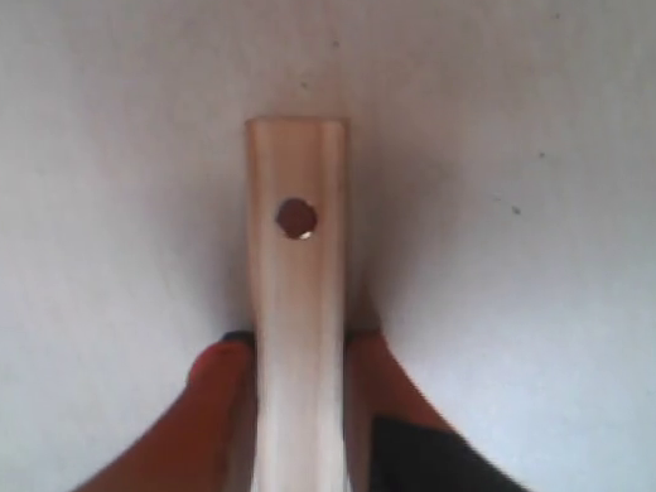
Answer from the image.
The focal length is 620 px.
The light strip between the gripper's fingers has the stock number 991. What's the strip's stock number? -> Its stock number is 991.
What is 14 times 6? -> 14 times 6 is 84.
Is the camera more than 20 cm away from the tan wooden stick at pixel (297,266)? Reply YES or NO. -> NO
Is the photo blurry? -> Yes, the photo is rather blurry.
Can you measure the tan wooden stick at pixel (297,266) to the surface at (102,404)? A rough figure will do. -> about 6 cm
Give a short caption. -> Gripper holding a pale bar
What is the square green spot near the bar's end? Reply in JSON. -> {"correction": "The spot is round and dark reddish-brown, not square and green."}
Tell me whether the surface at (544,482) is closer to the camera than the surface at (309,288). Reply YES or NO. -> NO
